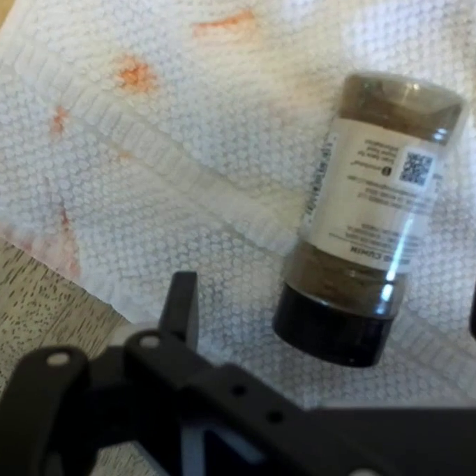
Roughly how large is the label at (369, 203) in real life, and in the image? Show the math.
Actual span ≈ 4.9 cm
Edge pixels: (353, 261), (391, 131)
Apparent span = √((391 - 353)² + (261 - 131)²) = 135 px
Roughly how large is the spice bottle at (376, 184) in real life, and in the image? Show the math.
Actual span ≈ 10.9 cm
Edge pixels: (318, 357), (412, 79)
Apparent span = √((412 - 318)² + (357 - 79)²) = 293 px
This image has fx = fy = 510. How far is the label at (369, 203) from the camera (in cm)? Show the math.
Distance from the camera = focal length · actual span / apparent span = 510 · 4.9 / 135 = 18.5 cm
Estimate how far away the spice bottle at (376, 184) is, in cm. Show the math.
Distance from the camera = focal length · actual span / apparent span = 510 · 10.9 / 293 = 19.0 cm
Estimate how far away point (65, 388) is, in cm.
9.8
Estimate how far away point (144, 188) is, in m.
0.217
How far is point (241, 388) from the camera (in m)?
0.092
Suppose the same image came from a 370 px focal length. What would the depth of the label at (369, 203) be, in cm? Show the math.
Distance from the camera = focal length · actual span / apparent span = 370 · 4.9 / 135 = 13.4 cm
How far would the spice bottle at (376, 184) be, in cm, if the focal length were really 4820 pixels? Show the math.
Distance from the camera = focal length · actual span / apparent span = 4820 · 10.9 / 293 = 179.3 cm
